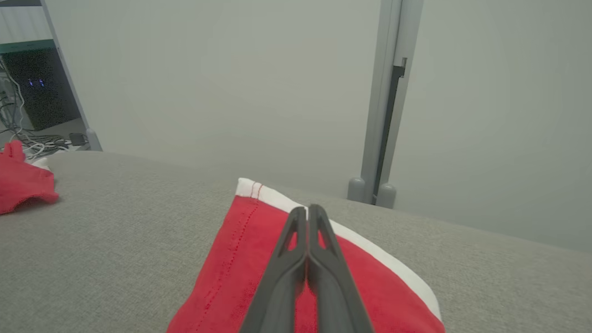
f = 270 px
closer to camera (the surface at (104, 166) vs the surface at (246, 78)): The surface at (104, 166).
farther target (the surface at (403, 51), the surface at (111, 61)): The surface at (111, 61).
viewer distance to the surface at (177, 185): 14.1 in.
